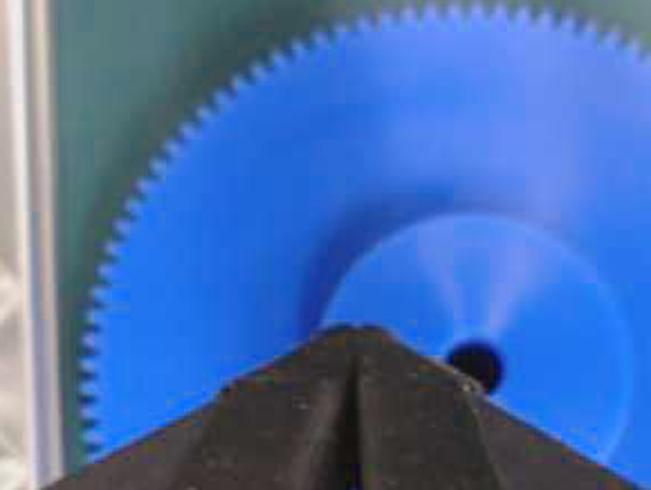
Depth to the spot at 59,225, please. About 0.302 m from the camera.
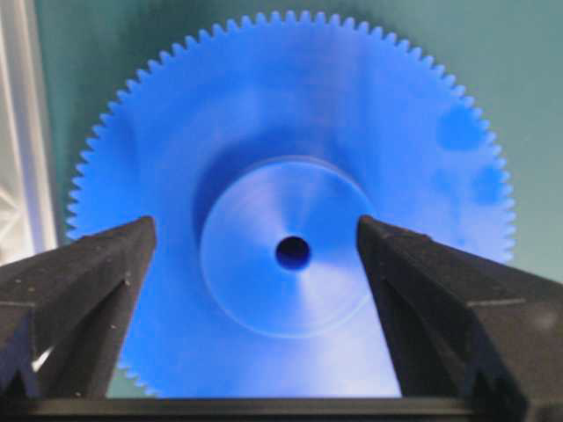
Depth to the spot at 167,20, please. About 0.194 m from the camera.
